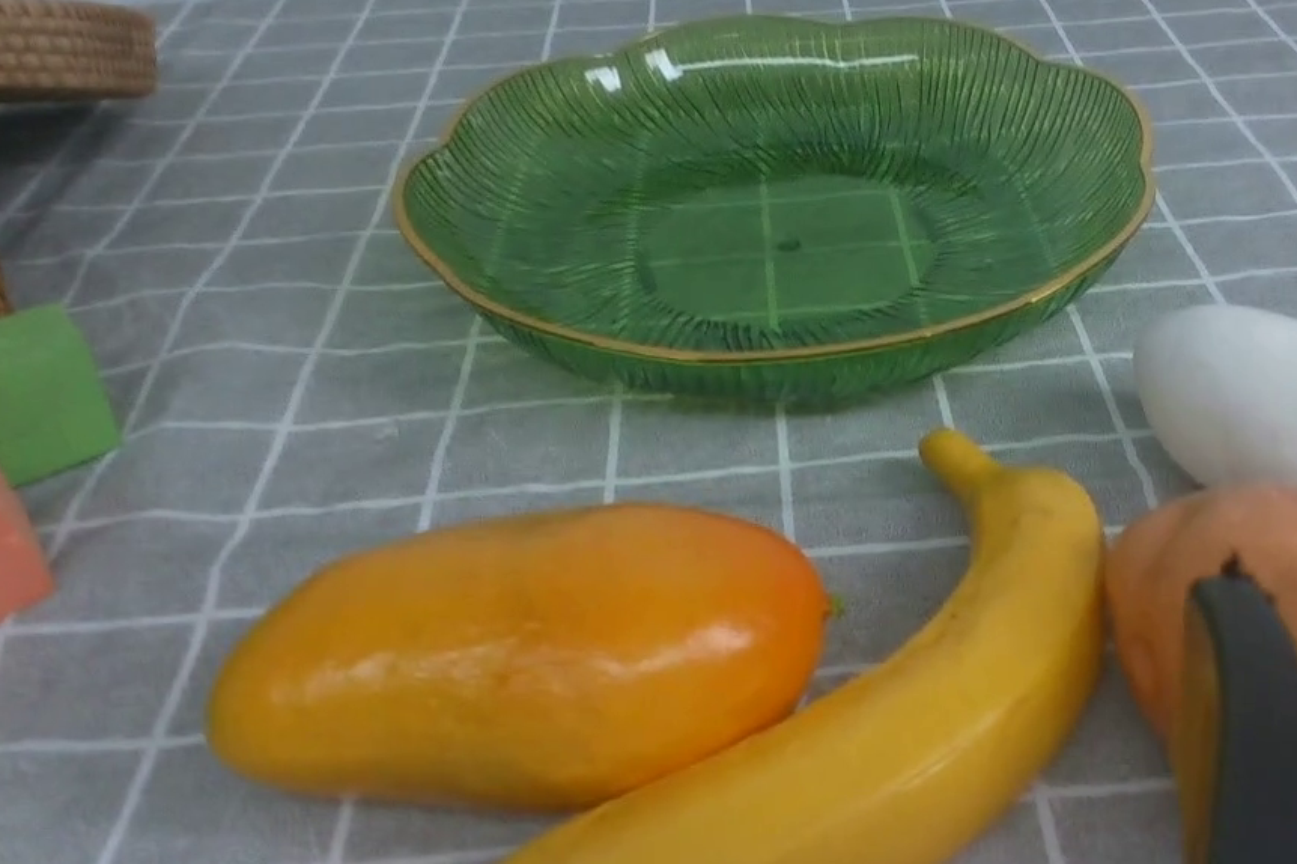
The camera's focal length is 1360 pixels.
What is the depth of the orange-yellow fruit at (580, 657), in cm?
26.2
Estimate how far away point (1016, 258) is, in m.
0.469
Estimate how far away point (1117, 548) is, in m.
0.288
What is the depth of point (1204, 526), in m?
0.267
